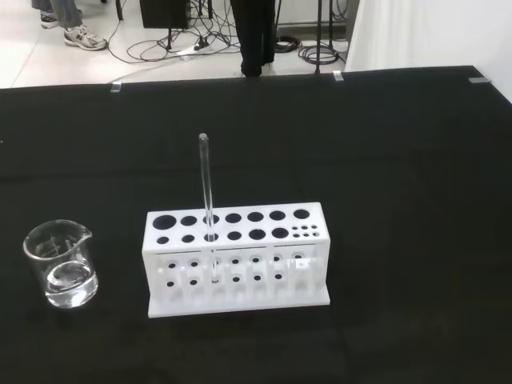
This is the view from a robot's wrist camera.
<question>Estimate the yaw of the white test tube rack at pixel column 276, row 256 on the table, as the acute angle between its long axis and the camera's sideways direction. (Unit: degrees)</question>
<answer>4 degrees</answer>
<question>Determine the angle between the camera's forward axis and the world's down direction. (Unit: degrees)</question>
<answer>50 degrees</answer>
